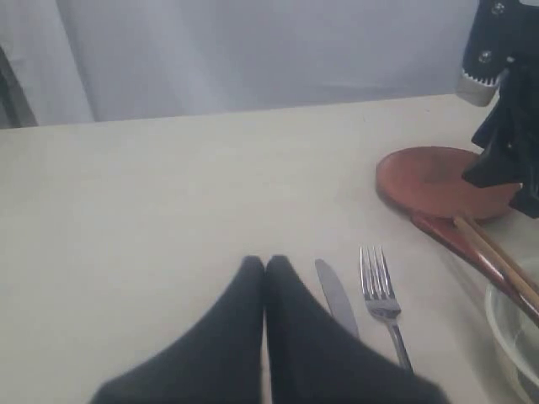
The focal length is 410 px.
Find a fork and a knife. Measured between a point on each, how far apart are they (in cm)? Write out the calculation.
Fork: at (381, 302), depth ≈ 34.0 cm
Knife: at (339, 305), depth ≈ 34.1 cm
Difference in the image plane ≈ 3.3 cm
Depth difference = 34.1 − 34.0 = 0.1 cm
Straight-line distance = √(difference in the image plane² + depth difference²) = √(3.3² + 0.1²) = 3.3 cm
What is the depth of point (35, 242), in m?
0.429
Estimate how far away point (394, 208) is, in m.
0.453
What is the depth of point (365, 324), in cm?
32.5
